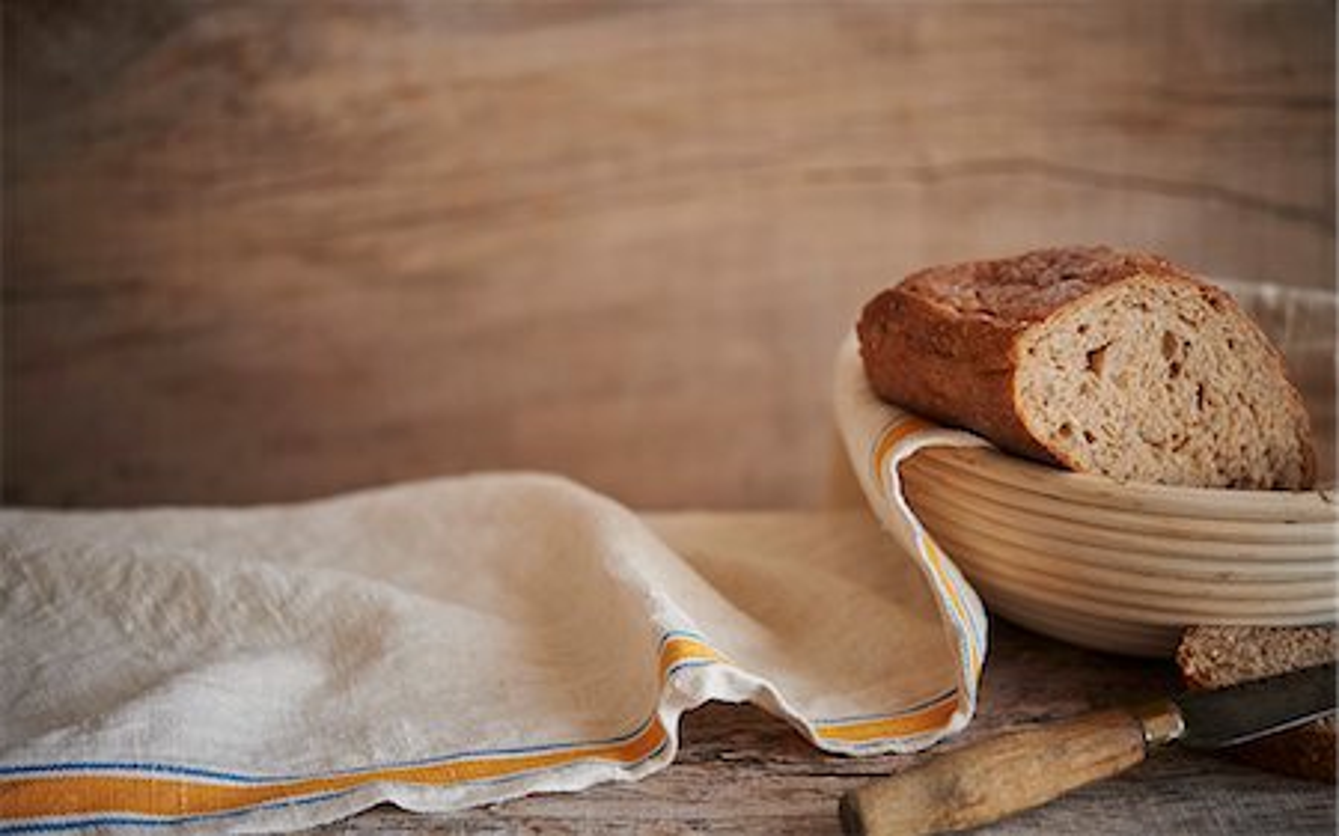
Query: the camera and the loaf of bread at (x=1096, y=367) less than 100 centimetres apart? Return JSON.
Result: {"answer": true}
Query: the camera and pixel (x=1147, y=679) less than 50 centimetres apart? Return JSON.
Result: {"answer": false}
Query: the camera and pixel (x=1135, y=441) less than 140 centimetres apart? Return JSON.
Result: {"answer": true}
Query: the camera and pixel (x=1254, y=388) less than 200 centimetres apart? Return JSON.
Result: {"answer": true}
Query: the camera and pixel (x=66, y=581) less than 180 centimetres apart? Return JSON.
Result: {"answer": true}
